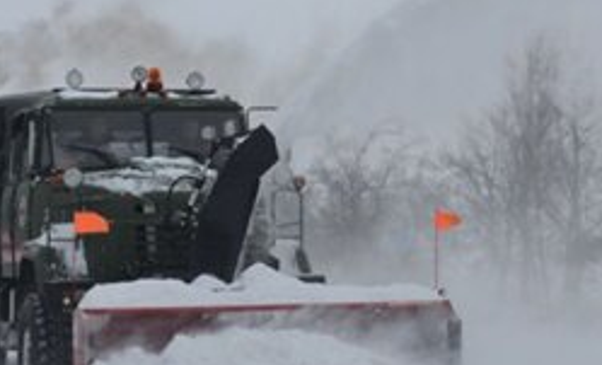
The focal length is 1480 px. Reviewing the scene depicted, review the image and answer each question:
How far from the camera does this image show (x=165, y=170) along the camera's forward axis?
1231 centimetres

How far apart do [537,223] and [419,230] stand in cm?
433

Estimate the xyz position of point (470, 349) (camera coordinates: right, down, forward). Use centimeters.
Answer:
(164, 162, 1441)

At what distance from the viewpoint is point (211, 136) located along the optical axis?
12.8 m

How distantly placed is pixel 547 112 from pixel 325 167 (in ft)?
29.8

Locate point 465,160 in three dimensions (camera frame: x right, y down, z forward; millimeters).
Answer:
(3118, -413, 28224)

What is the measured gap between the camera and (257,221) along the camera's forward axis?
12.5 m

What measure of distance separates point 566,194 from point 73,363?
1680 cm

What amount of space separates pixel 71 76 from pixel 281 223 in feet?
7.32

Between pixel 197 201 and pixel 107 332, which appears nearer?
pixel 107 332

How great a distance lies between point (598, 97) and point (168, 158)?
50.3 ft

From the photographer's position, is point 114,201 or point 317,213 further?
point 317,213

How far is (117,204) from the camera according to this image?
39.3 ft

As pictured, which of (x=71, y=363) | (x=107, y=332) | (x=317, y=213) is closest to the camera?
(x=107, y=332)

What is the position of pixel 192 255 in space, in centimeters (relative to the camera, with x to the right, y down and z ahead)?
(-88, 59, 1196)

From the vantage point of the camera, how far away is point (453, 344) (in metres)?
10.2

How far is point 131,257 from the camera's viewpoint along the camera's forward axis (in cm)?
1192

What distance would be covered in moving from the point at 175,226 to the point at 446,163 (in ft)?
56.5

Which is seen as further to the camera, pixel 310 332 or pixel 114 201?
pixel 114 201

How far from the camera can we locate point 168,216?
1200cm

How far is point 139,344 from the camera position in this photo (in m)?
9.52

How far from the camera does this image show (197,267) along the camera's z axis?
39.1 feet

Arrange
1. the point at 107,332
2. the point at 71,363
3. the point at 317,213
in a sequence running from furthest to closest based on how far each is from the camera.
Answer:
1. the point at 317,213
2. the point at 71,363
3. the point at 107,332
